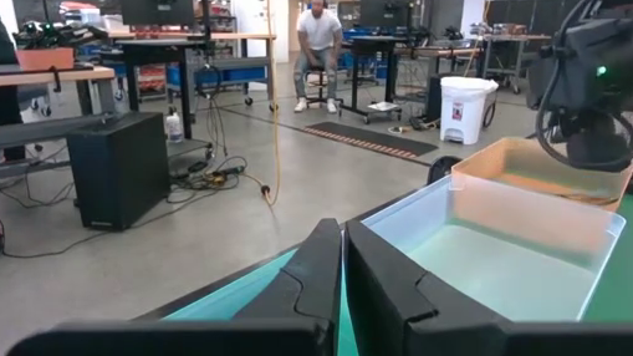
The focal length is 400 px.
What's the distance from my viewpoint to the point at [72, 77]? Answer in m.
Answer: That's 2.09 metres.
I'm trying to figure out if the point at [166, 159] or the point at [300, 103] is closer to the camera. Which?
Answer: The nearer one is the point at [166, 159].
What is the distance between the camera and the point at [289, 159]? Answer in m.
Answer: 3.40 metres.
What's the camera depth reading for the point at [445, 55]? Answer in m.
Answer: Roughly 4.72 metres from the viewpoint.
